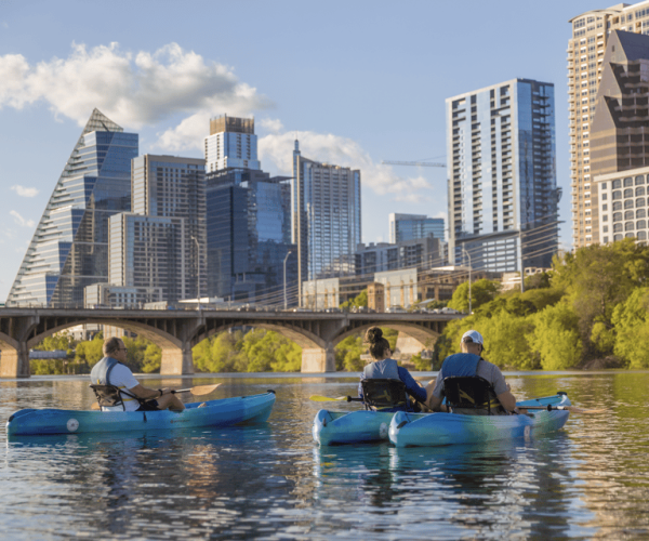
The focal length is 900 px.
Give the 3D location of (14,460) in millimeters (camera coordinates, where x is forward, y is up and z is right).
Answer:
(14984, -3173, -5180)

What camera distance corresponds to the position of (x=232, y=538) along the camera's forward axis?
8.19m

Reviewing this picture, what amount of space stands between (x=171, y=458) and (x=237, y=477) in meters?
2.90

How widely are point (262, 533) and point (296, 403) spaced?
25.7 metres

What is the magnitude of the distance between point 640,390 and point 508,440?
23.6m

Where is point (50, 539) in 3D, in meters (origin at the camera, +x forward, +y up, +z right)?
(8.27, -2.48, -2.53)

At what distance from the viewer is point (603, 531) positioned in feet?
27.6

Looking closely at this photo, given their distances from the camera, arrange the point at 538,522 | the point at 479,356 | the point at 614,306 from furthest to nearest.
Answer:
the point at 614,306 > the point at 479,356 > the point at 538,522

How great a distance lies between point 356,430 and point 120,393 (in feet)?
18.0

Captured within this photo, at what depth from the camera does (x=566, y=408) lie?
18281 mm

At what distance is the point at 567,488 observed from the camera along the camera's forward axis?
11.1 m

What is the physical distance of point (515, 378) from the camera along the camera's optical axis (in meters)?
60.0

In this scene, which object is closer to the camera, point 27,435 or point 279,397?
point 27,435

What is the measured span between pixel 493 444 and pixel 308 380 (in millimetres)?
59625

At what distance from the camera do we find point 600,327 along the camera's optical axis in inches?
2977

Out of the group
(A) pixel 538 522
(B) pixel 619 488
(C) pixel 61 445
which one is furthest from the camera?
(C) pixel 61 445

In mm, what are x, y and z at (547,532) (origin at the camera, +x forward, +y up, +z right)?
(8359, -2446, 2083)

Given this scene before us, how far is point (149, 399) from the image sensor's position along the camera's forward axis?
63.6ft

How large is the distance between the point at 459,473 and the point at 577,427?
28.9 ft

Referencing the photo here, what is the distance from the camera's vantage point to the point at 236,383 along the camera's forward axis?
67.4m

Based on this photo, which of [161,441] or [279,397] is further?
[279,397]

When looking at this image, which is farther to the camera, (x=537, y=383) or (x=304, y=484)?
(x=537, y=383)

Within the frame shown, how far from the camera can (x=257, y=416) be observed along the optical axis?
2228 cm
